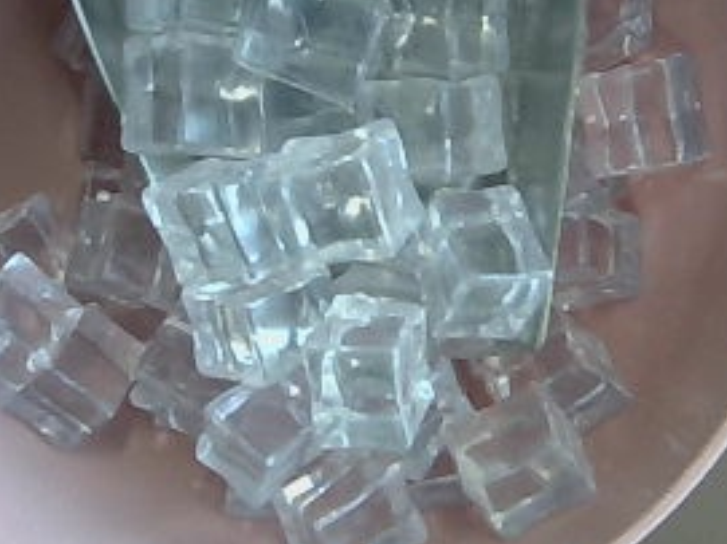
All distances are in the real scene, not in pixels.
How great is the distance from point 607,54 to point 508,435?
8.9cm

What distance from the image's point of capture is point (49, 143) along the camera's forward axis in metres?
0.312

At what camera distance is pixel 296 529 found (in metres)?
0.267

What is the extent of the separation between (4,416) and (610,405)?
13.4 centimetres

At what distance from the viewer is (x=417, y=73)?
240mm

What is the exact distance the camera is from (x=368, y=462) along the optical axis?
26.3 centimetres

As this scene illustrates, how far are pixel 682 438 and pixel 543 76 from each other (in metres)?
0.078

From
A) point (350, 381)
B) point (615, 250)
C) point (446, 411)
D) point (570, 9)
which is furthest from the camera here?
point (615, 250)

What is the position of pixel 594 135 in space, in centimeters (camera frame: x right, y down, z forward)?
(5.2, -3.1, 27.9)

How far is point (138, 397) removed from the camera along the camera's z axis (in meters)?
0.284

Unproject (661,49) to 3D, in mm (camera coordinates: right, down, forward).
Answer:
(67, -50, 280)

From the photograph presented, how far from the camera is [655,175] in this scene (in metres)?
0.288

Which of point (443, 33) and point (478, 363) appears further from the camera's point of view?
point (478, 363)

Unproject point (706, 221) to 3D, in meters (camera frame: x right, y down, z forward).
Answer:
(0.075, -0.011, 0.273)

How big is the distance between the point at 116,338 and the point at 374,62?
9.4 centimetres

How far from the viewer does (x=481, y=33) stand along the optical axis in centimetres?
24.1

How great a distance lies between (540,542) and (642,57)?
0.110m

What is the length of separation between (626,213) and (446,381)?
6.3 centimetres

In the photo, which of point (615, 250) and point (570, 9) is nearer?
point (570, 9)

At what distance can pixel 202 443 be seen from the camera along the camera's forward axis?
270 millimetres

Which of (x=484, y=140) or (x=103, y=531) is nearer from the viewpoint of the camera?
(x=484, y=140)

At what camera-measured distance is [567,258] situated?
29.0cm

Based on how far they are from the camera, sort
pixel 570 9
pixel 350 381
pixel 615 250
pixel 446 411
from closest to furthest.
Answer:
pixel 570 9 → pixel 350 381 → pixel 446 411 → pixel 615 250
